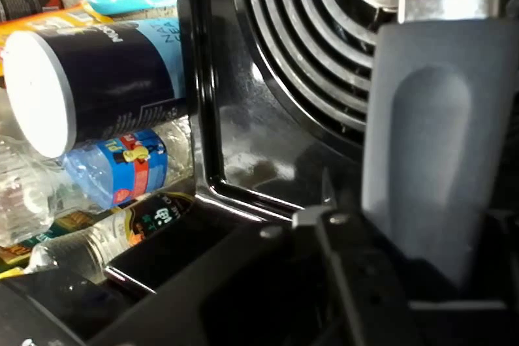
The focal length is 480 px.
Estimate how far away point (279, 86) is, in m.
0.303
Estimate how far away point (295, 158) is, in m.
0.324
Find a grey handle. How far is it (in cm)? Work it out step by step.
Location: (445, 61)
Opposite edges: (413, 257), (453, 20)
Size in pixels = √((453 − 413)² + (257 − 20)²) = 240 px
Actual size ≈ 6.0 cm
Distance = focal length × actual size / size in pixels = 480 × 6.0 / 240 = 12.0 cm
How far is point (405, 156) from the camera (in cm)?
12.0
